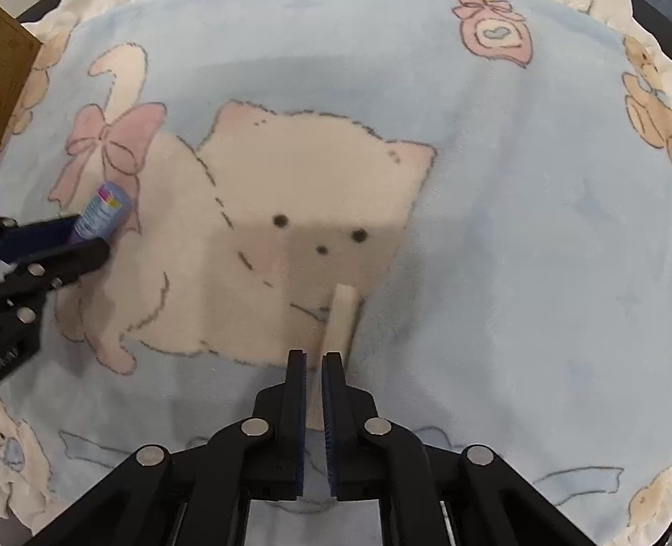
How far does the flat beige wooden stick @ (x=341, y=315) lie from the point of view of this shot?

14.9 cm

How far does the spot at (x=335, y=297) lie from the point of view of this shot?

15.0 cm

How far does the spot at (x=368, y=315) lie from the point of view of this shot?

15.1 cm

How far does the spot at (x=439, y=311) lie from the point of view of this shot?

15.0 cm

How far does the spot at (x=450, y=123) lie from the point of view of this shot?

15.8 cm

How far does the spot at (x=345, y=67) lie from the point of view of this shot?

16.4 cm

